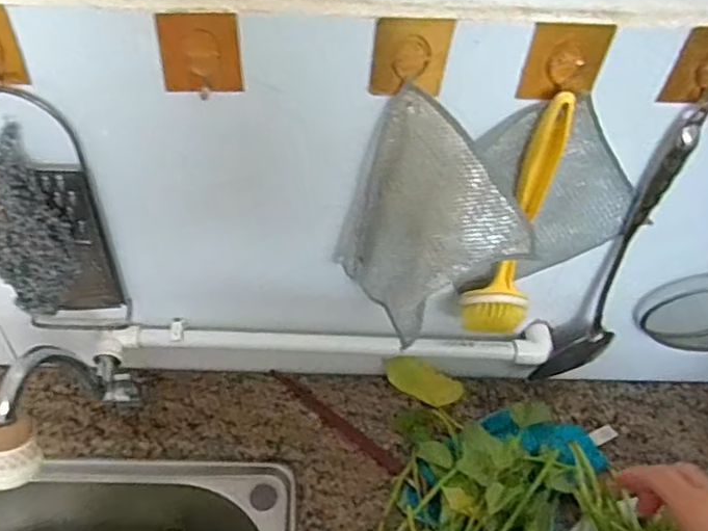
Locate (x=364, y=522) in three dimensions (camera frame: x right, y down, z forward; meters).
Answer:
(0.010, 0.265, 0.658)

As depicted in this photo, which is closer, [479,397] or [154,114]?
[154,114]

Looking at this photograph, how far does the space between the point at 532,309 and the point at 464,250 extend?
253 mm

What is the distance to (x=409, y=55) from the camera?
48.5 centimetres

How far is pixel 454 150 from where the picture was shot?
0.494 meters

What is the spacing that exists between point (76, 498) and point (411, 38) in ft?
2.178

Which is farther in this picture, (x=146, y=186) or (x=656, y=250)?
(x=656, y=250)

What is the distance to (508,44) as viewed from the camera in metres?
0.483

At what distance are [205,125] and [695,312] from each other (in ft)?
1.897

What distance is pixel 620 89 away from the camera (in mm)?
515

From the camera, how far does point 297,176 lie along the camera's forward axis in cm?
66.8

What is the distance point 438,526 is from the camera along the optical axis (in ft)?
2.086

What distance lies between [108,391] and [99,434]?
95 millimetres

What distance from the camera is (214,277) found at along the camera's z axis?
69.6 centimetres

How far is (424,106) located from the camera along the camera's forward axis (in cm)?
49.5

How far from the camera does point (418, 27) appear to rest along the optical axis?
47.2 cm

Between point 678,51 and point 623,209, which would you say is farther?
point 623,209

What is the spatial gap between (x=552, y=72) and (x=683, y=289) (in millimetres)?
314

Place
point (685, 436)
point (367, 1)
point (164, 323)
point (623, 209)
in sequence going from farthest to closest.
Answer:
point (685, 436), point (164, 323), point (623, 209), point (367, 1)

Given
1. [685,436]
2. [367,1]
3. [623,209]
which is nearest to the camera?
[367,1]

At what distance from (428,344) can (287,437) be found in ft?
0.622

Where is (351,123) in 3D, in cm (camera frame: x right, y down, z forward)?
(-0.3, -14.5, 65.0)

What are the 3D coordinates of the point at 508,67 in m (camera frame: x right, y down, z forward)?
(0.116, -0.151, 0.495)
